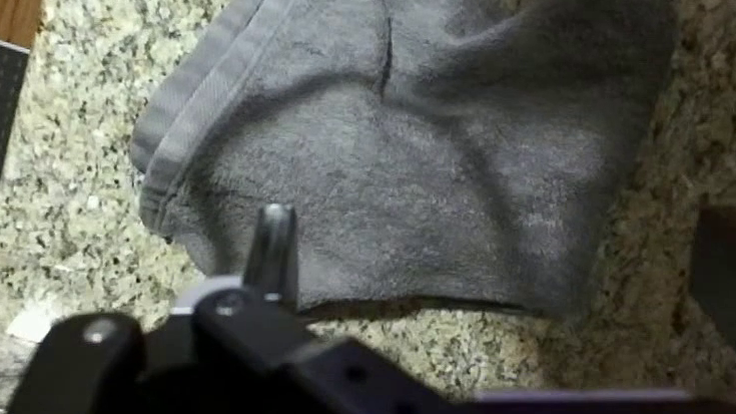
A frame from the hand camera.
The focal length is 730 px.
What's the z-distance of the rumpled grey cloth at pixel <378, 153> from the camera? 517 mm.
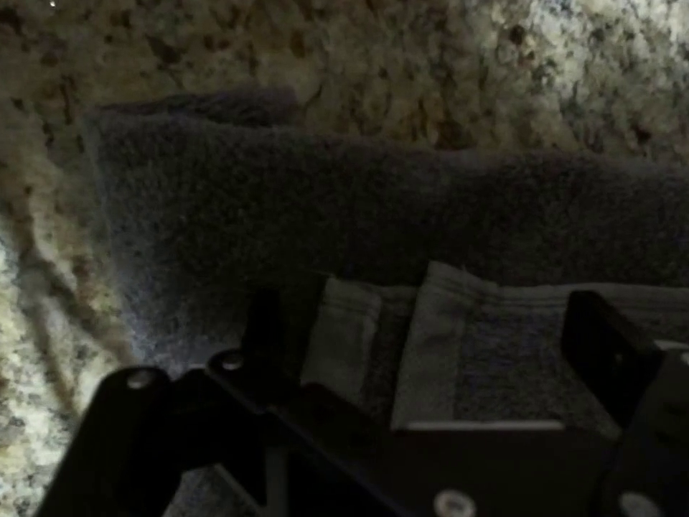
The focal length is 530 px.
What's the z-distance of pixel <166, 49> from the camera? 160 mm.
